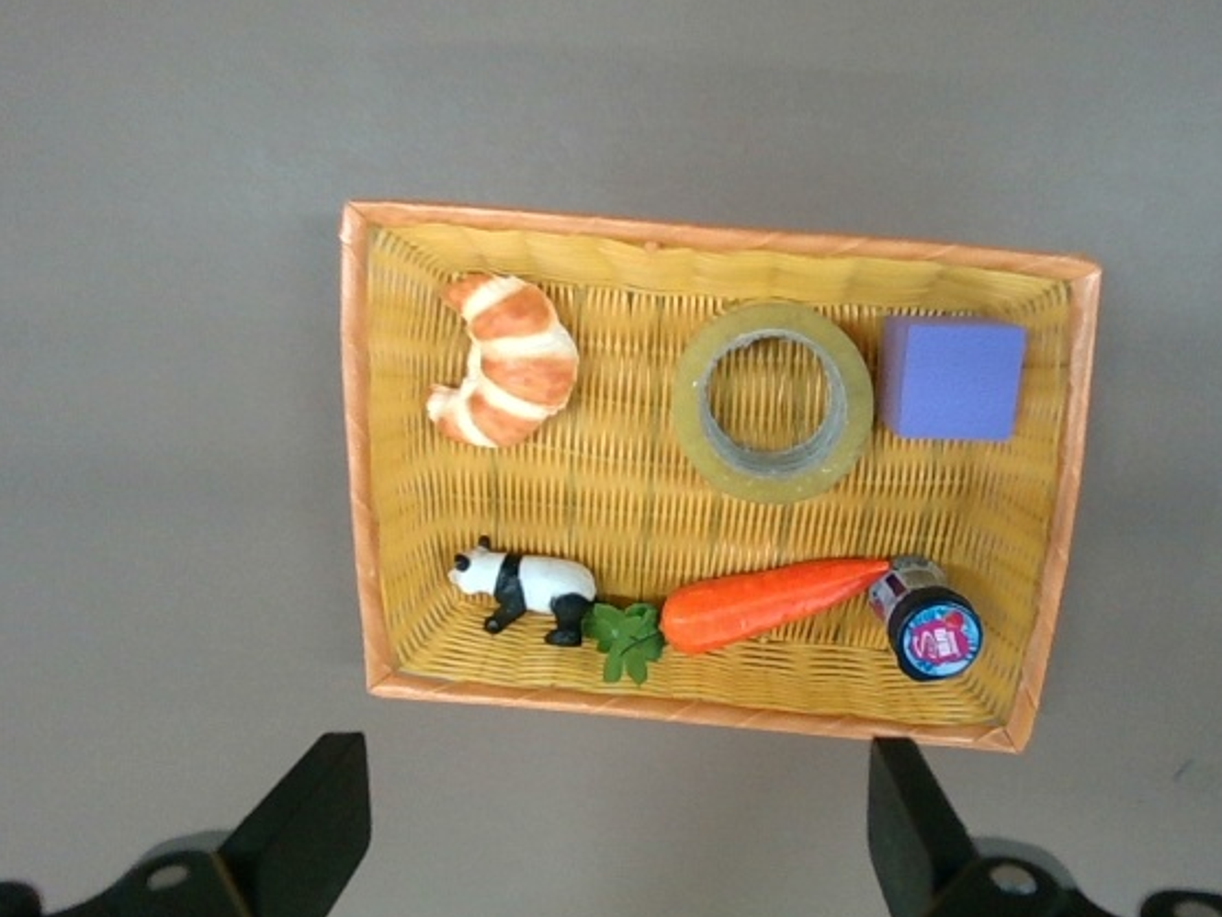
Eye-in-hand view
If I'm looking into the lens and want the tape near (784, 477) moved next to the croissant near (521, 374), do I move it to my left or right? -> right
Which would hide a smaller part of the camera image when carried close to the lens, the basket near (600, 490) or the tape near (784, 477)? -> the tape
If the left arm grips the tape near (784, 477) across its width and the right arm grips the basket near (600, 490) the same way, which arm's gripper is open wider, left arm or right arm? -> right arm
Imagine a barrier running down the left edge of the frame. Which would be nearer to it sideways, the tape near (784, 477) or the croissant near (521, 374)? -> the croissant
